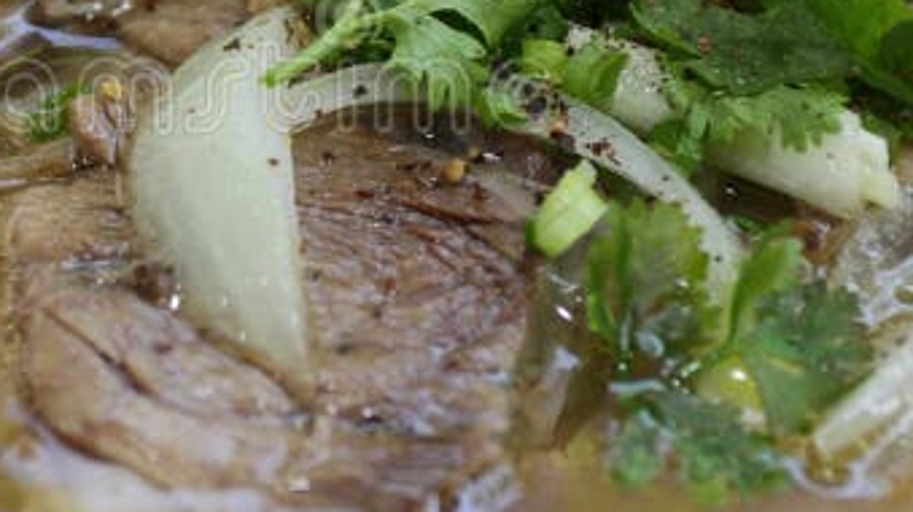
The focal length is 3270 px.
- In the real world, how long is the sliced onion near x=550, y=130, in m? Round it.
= 0.04
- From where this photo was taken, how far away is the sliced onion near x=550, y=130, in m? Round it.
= 0.30
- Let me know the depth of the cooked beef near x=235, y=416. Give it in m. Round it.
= 0.28
